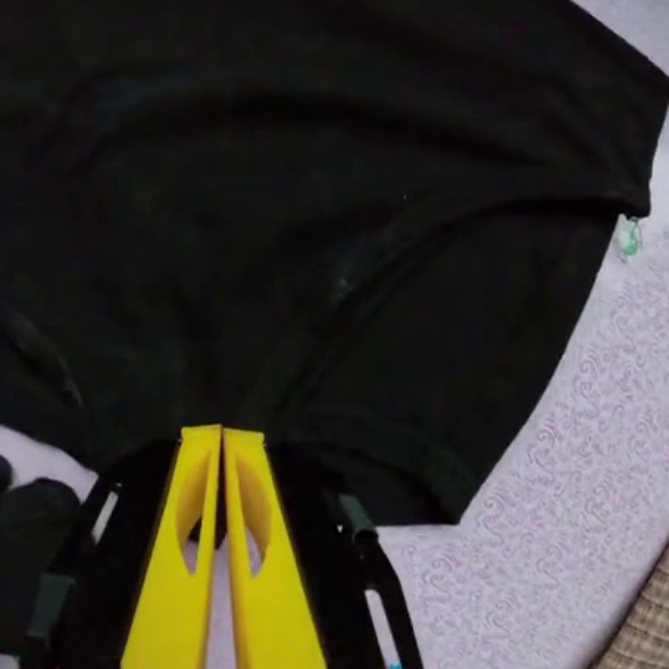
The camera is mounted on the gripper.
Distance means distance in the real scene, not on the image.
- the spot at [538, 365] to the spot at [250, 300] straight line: 12 centimeters
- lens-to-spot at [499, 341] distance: 16 centimeters
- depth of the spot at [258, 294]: 16 centimeters
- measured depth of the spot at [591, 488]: 16 centimeters
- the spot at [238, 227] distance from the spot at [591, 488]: 19 centimeters
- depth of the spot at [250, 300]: 16 centimeters
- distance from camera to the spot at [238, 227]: 16 centimeters
